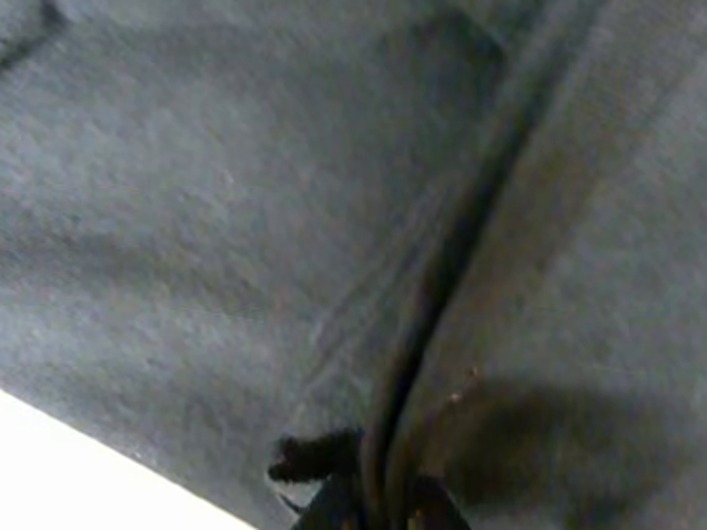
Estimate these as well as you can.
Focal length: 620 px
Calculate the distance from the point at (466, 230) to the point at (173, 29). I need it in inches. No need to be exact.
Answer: 2 inches
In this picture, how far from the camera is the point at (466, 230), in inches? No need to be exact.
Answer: 4 inches
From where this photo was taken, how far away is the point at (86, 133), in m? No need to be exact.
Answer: 0.10 meters
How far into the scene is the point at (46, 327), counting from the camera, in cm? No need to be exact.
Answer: 11 centimeters
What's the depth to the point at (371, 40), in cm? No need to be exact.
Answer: 9 centimeters
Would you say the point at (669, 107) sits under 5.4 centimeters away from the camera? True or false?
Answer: false
